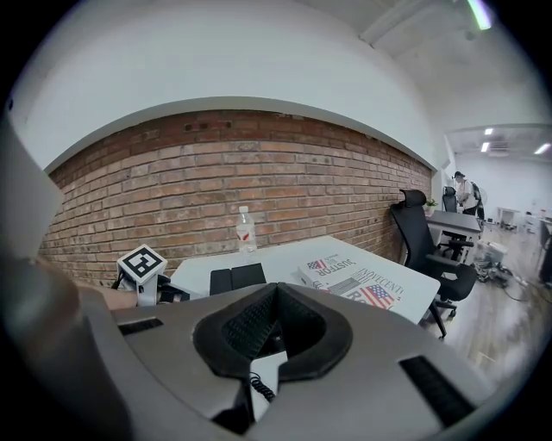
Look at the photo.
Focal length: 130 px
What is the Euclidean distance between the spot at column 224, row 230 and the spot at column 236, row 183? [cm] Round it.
23 cm
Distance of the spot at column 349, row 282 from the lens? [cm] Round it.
29 cm
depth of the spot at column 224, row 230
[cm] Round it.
60 cm
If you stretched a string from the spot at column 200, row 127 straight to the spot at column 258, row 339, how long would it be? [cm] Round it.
75 cm
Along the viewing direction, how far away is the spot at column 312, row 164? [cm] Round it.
68 cm
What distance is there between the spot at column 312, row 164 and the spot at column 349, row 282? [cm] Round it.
62 cm
